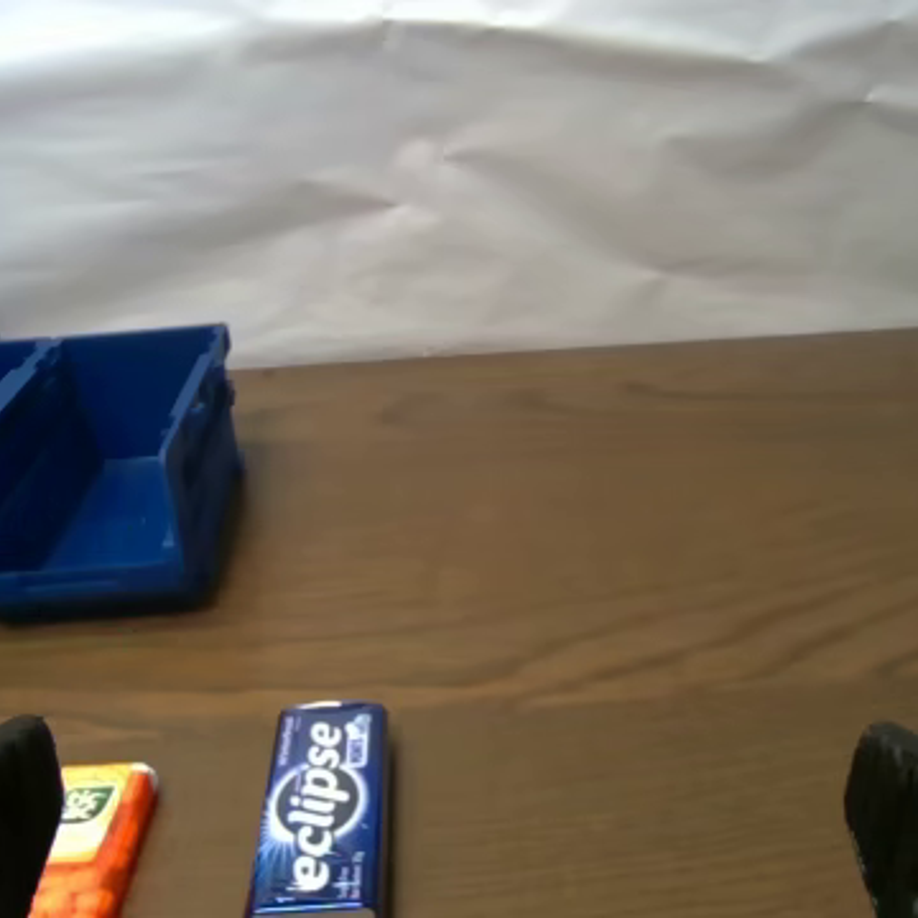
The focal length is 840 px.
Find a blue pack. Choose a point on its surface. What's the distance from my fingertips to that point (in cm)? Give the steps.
Where the fingertips would meet: pixel (461, 724), depth ≈ 9.9 cm
Blue pack: pixel (325, 819), depth ≈ 25.6 cm
Ahead = object depth - fingertip depth = 25.6 - 9.9 = 15.7 cm
Right of the fingertips ≈ -4.1 cm
Down from the fingertips ≈ 7.8 cm
Total distance = sqrt(ahead^2 + right^2 + down^2) = sqrt(15.7^2 + (-4.1)^2 + 7.8^2) = 18.0 cm
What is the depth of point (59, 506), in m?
0.44
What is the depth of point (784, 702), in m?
0.32
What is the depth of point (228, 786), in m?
0.30
